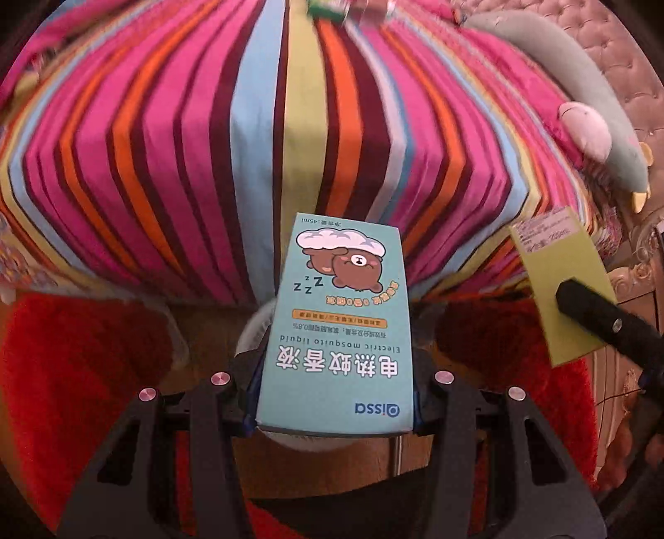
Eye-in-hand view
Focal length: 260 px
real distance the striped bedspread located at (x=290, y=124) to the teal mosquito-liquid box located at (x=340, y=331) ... 14 centimeters.
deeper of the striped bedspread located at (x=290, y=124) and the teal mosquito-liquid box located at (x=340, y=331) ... The striped bedspread.
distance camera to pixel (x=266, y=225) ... 22 centimeters.
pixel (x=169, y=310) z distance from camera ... 49 centimeters.
